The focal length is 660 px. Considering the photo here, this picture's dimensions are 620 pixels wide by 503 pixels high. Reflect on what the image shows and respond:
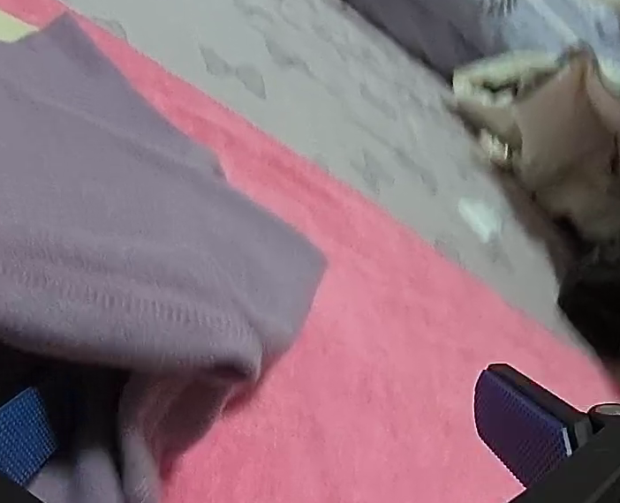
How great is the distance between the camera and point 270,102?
40.5 centimetres

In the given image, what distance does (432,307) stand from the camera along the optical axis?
1.215 ft

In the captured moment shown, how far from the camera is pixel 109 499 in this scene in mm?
118

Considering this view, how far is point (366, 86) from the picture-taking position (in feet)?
2.01

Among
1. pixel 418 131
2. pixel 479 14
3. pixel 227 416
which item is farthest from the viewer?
pixel 479 14

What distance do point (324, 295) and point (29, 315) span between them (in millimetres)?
187

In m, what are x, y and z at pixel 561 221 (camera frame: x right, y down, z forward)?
(0.316, -0.035, 0.789)

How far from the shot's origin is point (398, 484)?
0.23 meters

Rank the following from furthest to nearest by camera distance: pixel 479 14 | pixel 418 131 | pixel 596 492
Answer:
pixel 479 14 → pixel 418 131 → pixel 596 492

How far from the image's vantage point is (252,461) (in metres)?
0.18

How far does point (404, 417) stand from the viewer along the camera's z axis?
0.27 m

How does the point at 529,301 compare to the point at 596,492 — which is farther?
the point at 529,301

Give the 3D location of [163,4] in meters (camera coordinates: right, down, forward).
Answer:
(-0.091, -0.154, 0.386)

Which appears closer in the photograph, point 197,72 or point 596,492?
point 596,492

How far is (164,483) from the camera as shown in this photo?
0.496 ft

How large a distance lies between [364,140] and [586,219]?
39.8cm

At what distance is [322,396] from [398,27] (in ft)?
2.42

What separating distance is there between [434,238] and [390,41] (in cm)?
48.5

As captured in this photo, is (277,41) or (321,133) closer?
(321,133)

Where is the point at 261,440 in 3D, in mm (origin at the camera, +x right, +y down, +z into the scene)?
(-14, 57, 192)

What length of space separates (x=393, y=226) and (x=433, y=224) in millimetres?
77

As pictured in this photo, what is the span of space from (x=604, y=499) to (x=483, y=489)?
0.705 feet

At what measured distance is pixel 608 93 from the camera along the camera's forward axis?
59.7 centimetres
